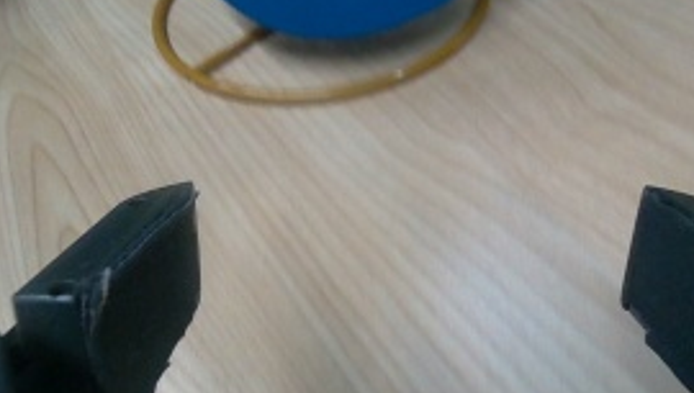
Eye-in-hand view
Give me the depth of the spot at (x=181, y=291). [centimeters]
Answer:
9.0
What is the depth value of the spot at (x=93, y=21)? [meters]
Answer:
0.275
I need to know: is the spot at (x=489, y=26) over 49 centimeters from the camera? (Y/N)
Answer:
N
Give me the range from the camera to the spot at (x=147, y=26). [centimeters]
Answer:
26.7
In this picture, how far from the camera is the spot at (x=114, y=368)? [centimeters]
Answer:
6.9
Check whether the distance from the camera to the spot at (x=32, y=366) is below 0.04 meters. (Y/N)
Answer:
N
